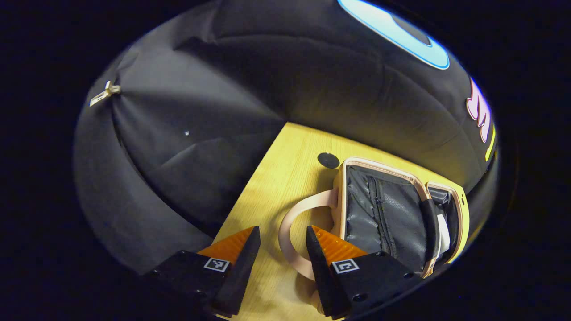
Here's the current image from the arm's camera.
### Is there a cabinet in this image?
No.

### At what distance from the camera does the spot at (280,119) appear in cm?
37.6 centimeters.

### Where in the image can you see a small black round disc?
(328,160)

